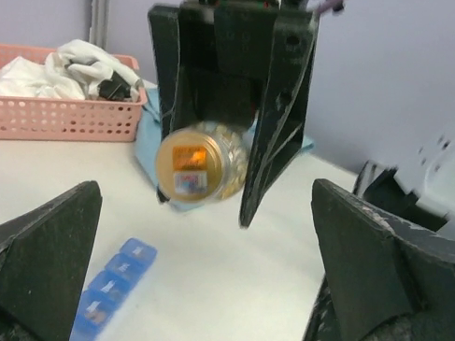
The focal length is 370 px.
Say which of the lid and the narrow blue plastic pill-organiser strip is closer to the gripper's fingertips.

lid

